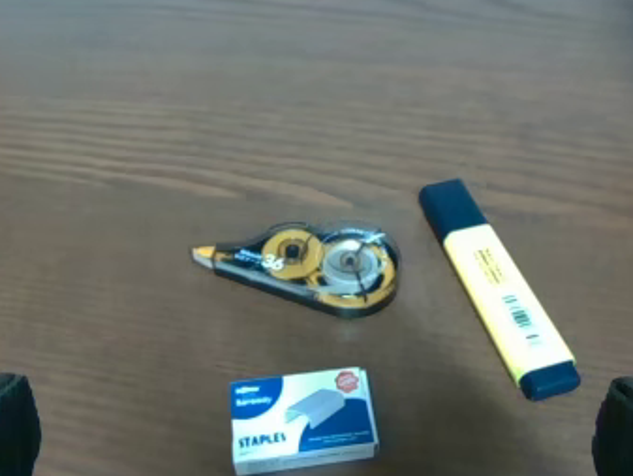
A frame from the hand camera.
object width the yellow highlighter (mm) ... 24
